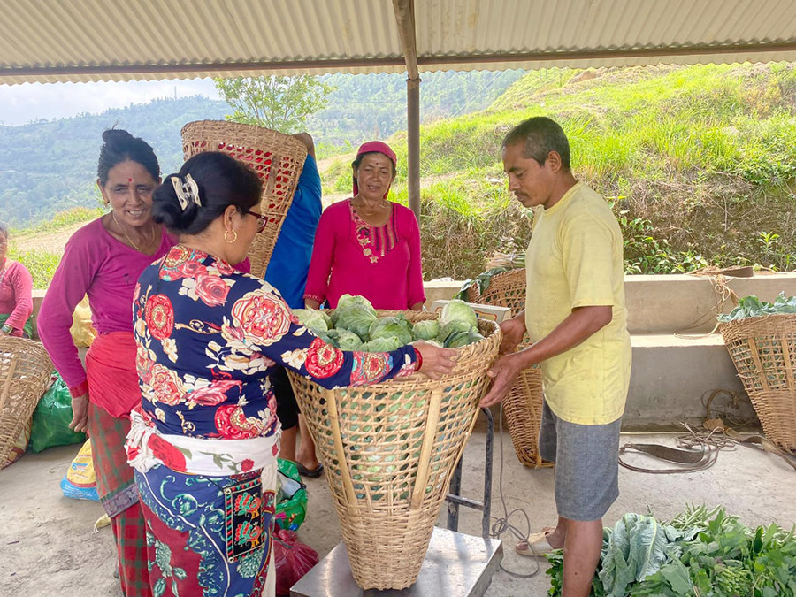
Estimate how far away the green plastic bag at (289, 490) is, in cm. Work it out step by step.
Edges: (293, 461), (290, 530)
Physical size ≈ 31.8 cm
Size in pixels = sqrt((293 - 290)^2 + (530 - 461)^2) = 69 px
Focal length ≈ 570 px
Distance = focal length * physical size / size in pixels = 570 * 31.8 / 69 = 262.7 cm
